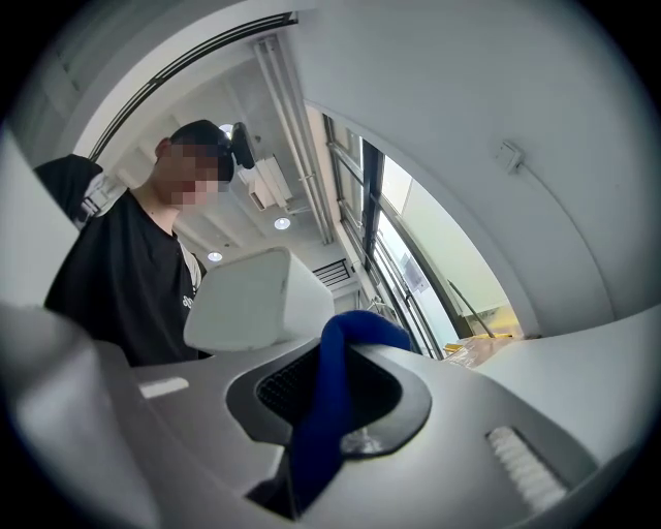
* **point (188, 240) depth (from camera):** 3.89 metres
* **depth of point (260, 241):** 5.28 metres
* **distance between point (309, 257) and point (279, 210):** 1.96 metres
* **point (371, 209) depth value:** 2.10 metres
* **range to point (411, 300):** 2.00 metres
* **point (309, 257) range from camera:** 5.63 metres
